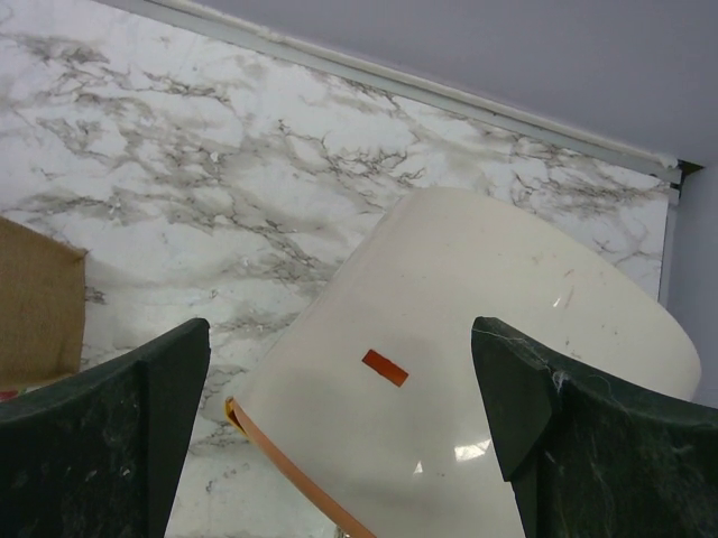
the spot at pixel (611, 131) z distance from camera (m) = 0.530
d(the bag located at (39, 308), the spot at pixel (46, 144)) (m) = 0.201
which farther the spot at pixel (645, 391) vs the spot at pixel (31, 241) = spot at pixel (31, 241)
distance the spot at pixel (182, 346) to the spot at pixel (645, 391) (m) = 0.112
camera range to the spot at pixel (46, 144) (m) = 0.461
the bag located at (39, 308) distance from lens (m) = 0.367
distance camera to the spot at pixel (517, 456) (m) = 0.110
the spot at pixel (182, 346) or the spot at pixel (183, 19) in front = spot at pixel (182, 346)
